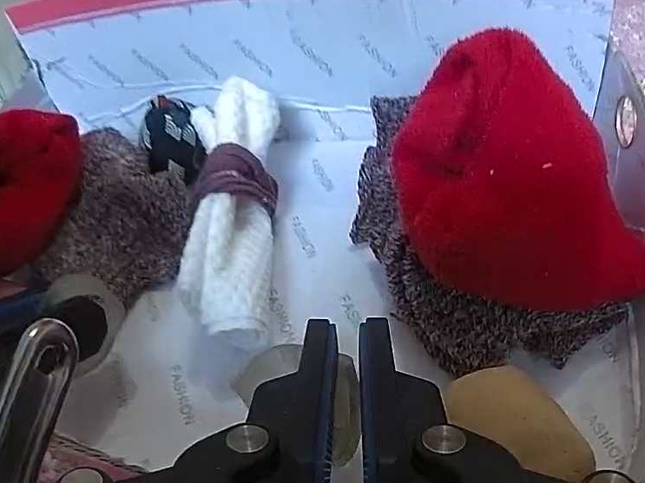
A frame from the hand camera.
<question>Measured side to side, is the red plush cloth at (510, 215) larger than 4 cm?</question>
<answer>Yep</answer>
